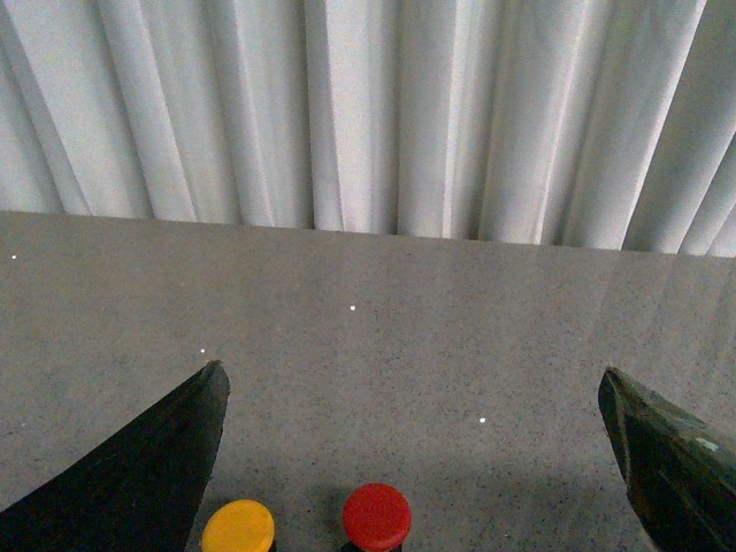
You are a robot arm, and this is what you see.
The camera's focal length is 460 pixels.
Suppose a straight sweep across the picture passes the yellow button at x=242, y=528 and then the red button at x=376, y=512. Does it end on the right or left side?
Right
Always grabbing the rightmost remaining item in view, which of the red button at x=376, y=512 or the yellow button at x=242, y=528 gets picked second?
The yellow button
